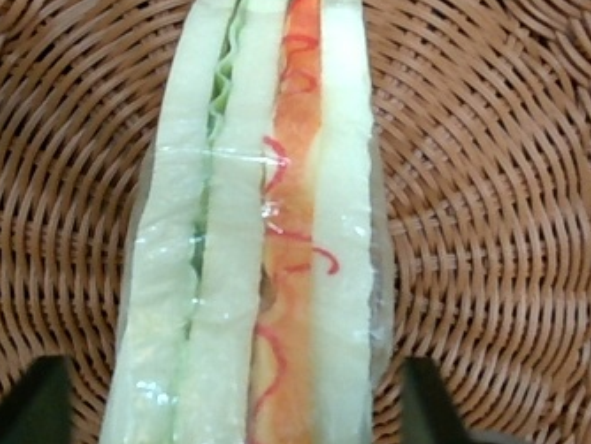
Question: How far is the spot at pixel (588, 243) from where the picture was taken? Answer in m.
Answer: Estimated at 0.223 m.

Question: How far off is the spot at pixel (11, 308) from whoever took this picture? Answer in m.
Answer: Depth: 0.227 m.

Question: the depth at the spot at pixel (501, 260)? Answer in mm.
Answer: 227 mm or so.

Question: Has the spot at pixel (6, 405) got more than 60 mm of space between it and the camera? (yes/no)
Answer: Yes

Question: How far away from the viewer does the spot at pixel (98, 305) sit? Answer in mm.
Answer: Close to 229 mm.

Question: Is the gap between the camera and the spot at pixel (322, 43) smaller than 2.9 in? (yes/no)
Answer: No

